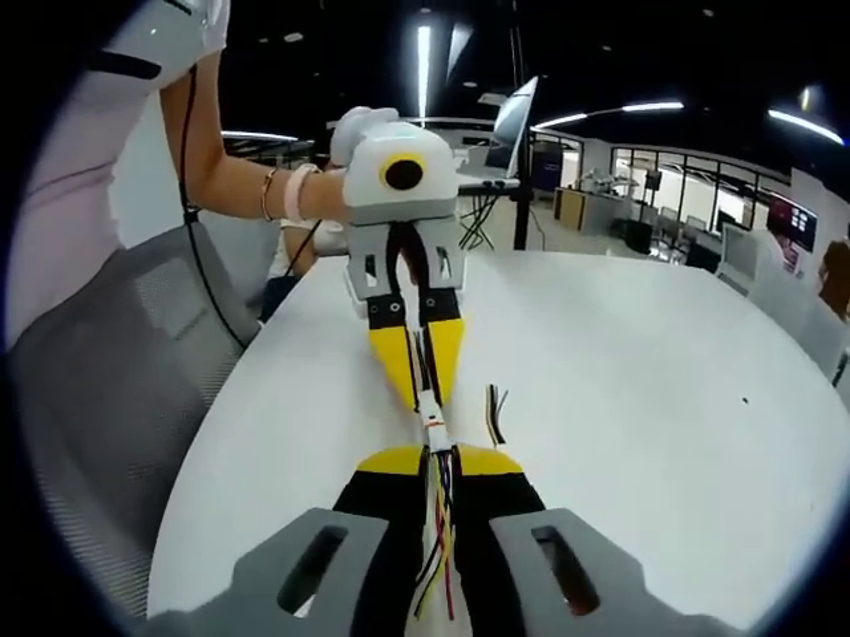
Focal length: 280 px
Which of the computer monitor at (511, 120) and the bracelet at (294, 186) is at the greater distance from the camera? The computer monitor.
